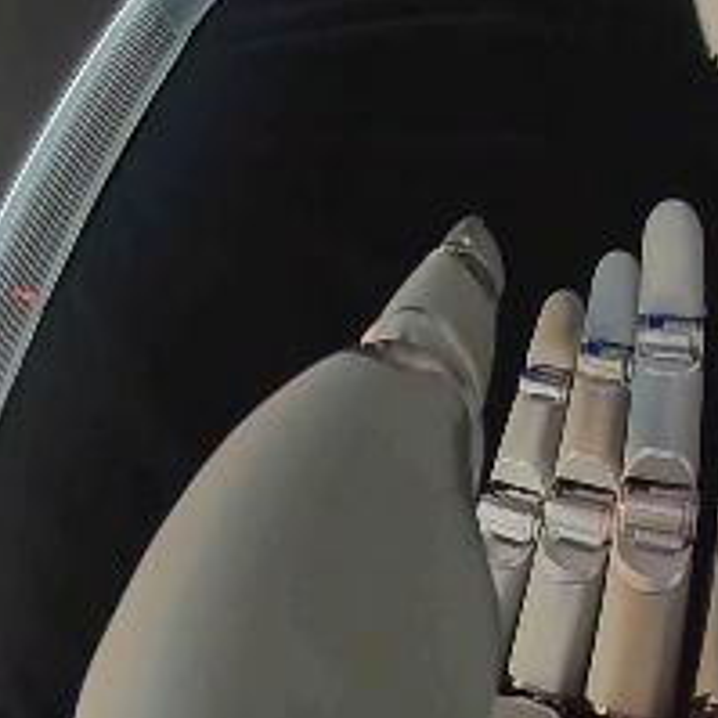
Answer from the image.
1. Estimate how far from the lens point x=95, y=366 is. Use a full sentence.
The depth of point x=95, y=366 is 42.6 inches.
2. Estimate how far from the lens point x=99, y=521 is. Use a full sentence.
The depth of point x=99, y=521 is 36.3 inches.
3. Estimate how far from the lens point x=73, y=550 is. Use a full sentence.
The depth of point x=73, y=550 is 36.6 inches.
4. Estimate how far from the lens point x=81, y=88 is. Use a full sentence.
The depth of point x=81, y=88 is 49.0 inches.
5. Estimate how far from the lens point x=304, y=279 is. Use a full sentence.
The depth of point x=304, y=279 is 35.1 inches.
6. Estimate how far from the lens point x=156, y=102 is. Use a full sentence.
The depth of point x=156, y=102 is 54.8 inches.
